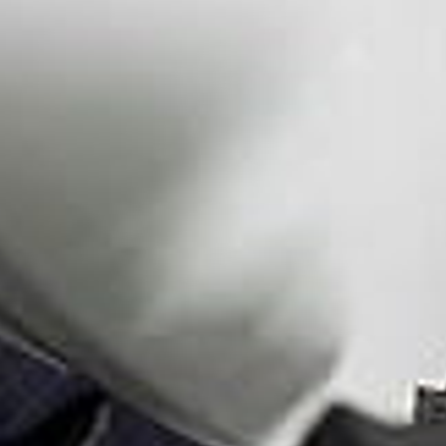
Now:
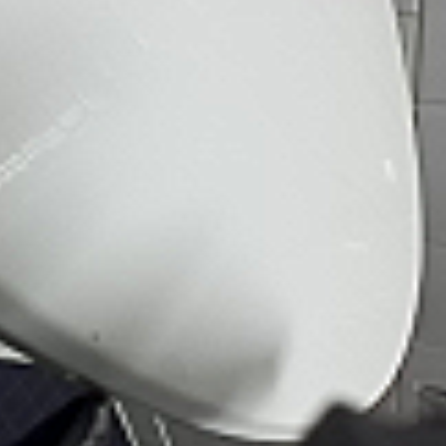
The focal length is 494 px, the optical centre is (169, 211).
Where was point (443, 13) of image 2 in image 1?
out of view
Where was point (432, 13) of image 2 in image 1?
out of view
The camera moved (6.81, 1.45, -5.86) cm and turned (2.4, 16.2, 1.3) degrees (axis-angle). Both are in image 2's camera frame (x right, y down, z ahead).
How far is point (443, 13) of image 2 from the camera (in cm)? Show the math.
In image 1: out of view, so can't triangulate
Depth by eye ≈ 38.6 cm
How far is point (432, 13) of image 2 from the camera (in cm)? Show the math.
In image 1: out of view, so can't triangulate
Depth by eye ≈ 38.9 cm
